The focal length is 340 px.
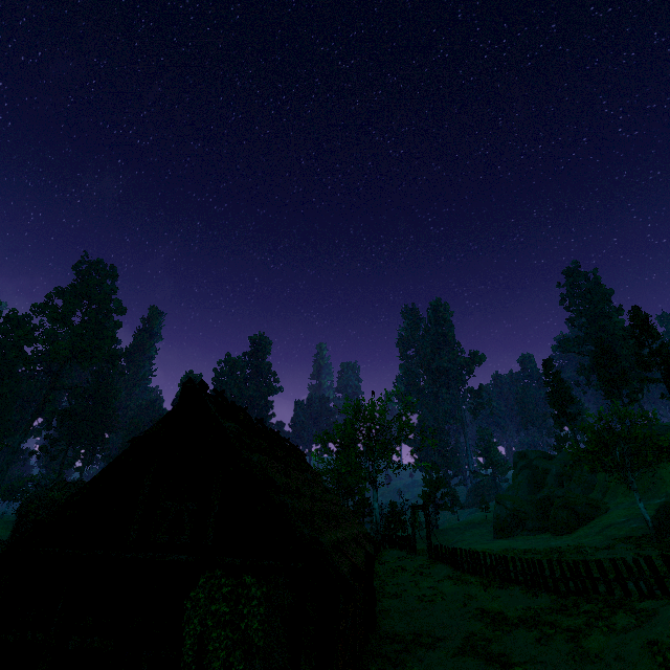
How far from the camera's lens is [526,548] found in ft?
104

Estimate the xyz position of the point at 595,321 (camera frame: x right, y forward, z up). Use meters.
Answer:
(56.35, 72.56, 2.83)

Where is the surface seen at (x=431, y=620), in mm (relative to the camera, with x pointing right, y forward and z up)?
(4706, 16281, -13865)

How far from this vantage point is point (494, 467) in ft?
259

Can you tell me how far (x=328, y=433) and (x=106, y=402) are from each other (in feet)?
192

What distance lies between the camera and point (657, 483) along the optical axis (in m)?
36.2

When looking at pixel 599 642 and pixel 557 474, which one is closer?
pixel 599 642

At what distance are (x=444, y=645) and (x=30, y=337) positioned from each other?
82.4 m

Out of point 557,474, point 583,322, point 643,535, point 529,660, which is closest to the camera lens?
point 529,660

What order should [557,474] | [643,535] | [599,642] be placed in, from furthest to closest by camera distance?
[557,474]
[643,535]
[599,642]

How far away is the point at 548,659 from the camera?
11.6 m

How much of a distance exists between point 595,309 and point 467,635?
7856 centimetres

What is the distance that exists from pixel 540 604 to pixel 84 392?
8306cm

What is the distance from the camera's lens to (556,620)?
13.2m

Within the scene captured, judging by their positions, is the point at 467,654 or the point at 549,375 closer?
the point at 467,654

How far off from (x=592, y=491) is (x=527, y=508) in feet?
31.3

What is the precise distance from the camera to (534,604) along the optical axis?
1470 cm

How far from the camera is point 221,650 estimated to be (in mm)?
6875

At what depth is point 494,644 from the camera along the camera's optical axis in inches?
525

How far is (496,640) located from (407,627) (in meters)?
4.26

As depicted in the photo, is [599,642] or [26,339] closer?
[599,642]

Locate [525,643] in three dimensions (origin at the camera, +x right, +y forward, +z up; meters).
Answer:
(7.26, 12.80, -11.78)

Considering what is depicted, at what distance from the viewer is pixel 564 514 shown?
3712 cm
